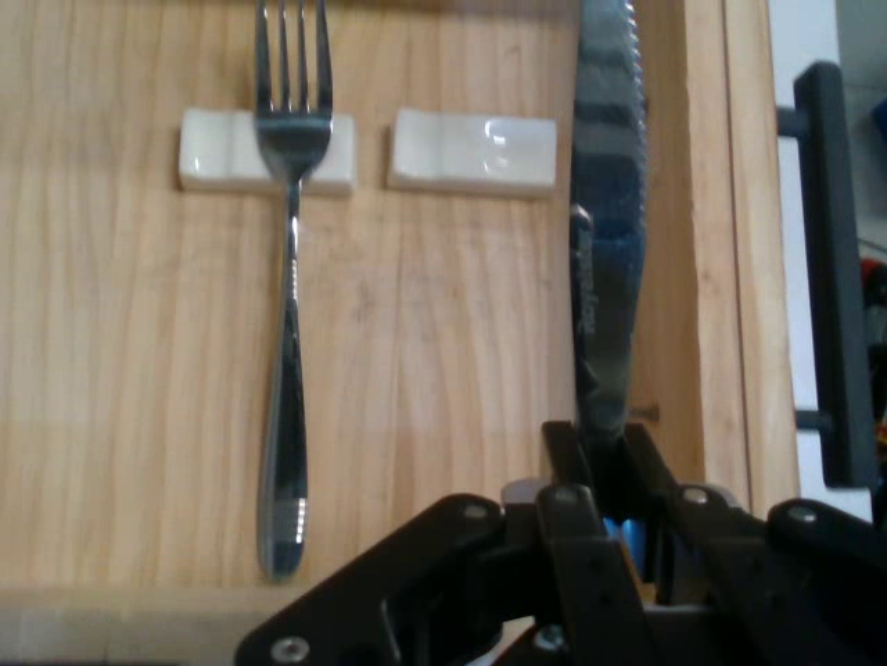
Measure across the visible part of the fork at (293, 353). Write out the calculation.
True size ≈ 19.6 cm
Edge pixels: (293, 107), (293, 570)
Size in pixels = 570 - 107 = 463 px
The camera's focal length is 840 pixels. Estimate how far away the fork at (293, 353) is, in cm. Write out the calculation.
Depth = focal length × true size / size in pixels = 840 × 19.6 / 463 = 35.6 cm
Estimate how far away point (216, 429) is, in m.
0.359
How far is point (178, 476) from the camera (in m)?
0.354
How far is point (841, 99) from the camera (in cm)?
37.3
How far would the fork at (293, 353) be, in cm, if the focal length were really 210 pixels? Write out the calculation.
Depth = focal length × true size / size in pixels = 210 × 19.6 / 463 = 8.9 cm
